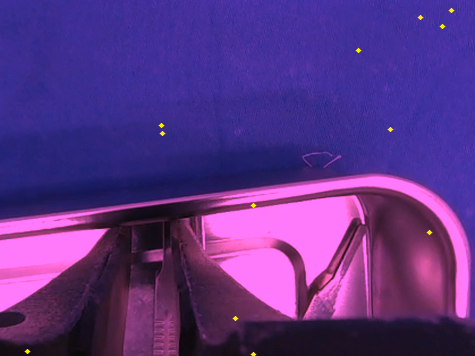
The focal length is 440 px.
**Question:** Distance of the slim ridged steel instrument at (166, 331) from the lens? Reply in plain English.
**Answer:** Depth: 6.4 inches.

